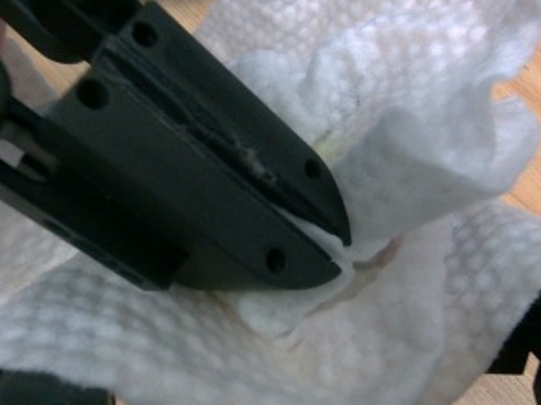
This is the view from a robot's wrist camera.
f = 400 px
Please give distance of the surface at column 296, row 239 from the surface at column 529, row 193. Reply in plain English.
A string stretched from the surface at column 296, row 239 to the surface at column 529, row 193 would measure 17.6 cm.
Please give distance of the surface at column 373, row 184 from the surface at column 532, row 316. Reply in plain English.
A string stretched from the surface at column 373, row 184 to the surface at column 532, row 316 would measure 4.7 cm.
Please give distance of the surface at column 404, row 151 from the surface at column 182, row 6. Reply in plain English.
A string stretched from the surface at column 404, row 151 to the surface at column 182, row 6 would measure 20.4 cm.
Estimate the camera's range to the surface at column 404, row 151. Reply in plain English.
The estimated depth of the surface at column 404, row 151 from the camera is 4.4 cm.
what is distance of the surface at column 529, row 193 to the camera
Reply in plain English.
The surface at column 529, row 193 sits 17.9 cm from the camera.
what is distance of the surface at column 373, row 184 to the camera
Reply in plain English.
The surface at column 373, row 184 lies at roughly 4.7 cm from the camera.
